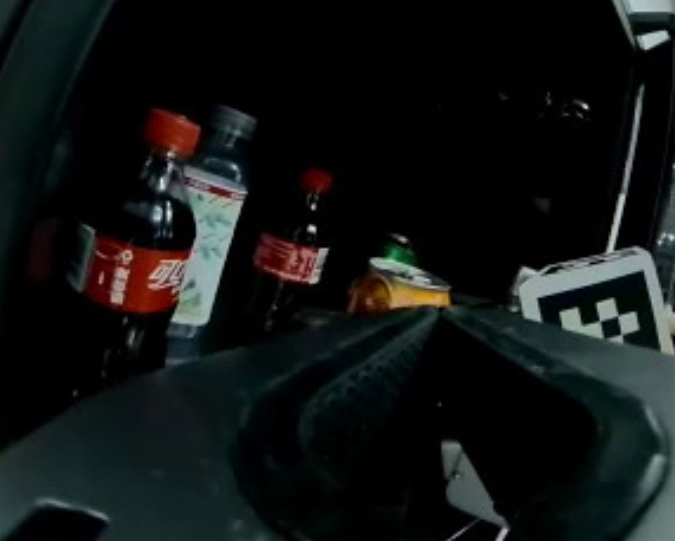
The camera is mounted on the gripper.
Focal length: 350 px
lens-to-spot at (197, 315) distance (cm) = 29.1
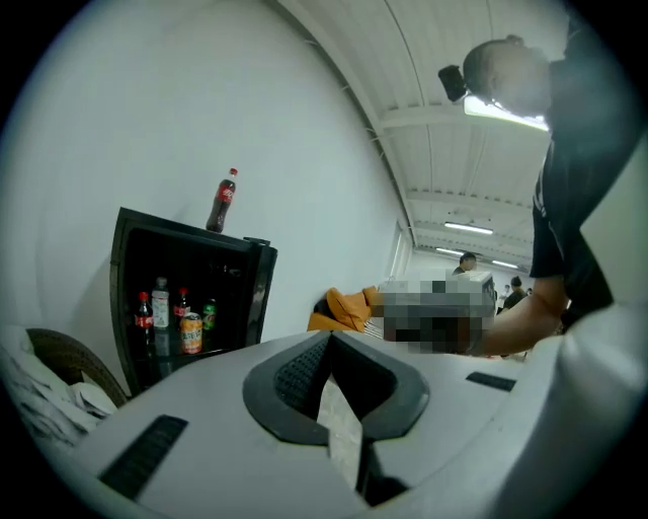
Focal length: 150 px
lens-to-spot at (421, 184) distance (cm) = 241.7
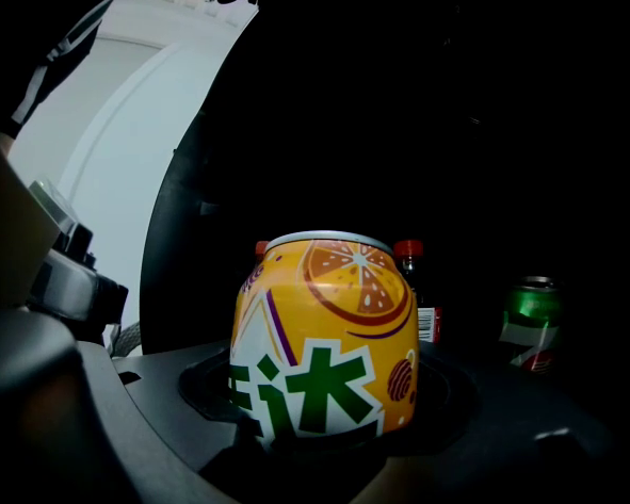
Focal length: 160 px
lens-to-spot at (303, 275) distance (cm) = 7.6
